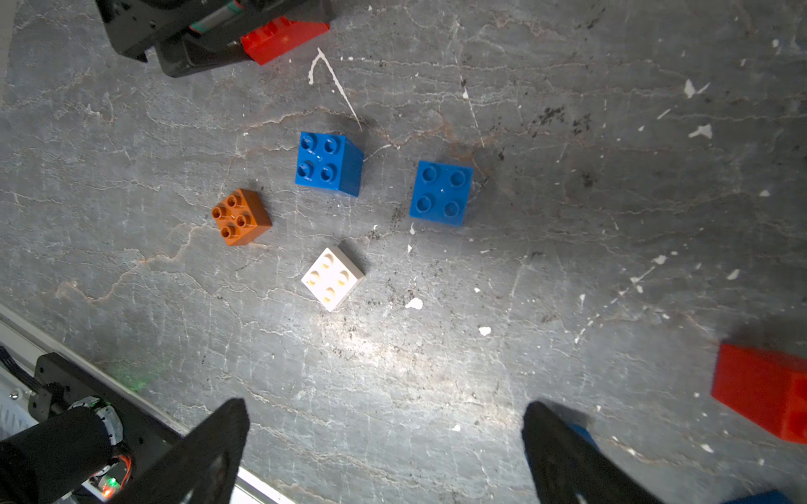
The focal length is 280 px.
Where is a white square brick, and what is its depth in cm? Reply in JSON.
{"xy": [332, 279], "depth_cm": 20.2}
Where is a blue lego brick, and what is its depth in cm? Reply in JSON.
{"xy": [329, 156], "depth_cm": 17.8}
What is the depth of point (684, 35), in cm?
16.5
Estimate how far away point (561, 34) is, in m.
0.179
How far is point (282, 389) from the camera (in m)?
0.238
